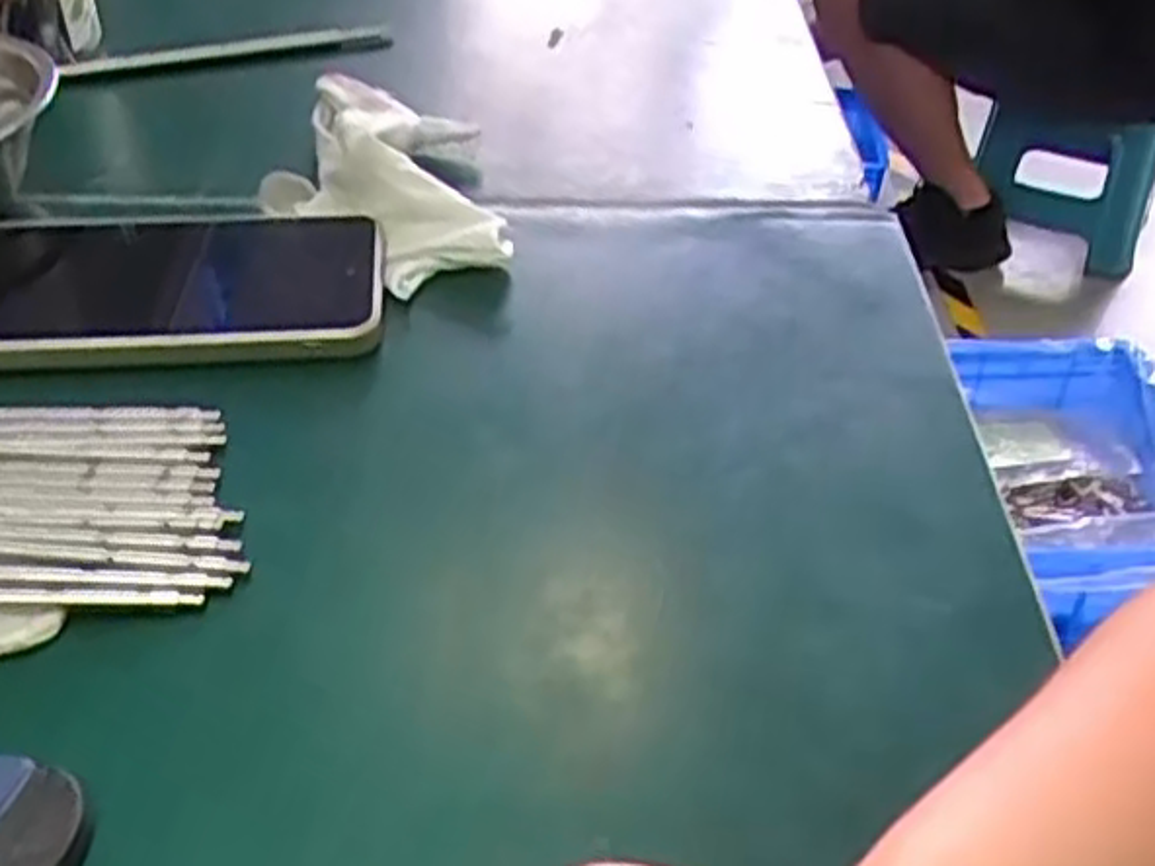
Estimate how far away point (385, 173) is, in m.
0.451
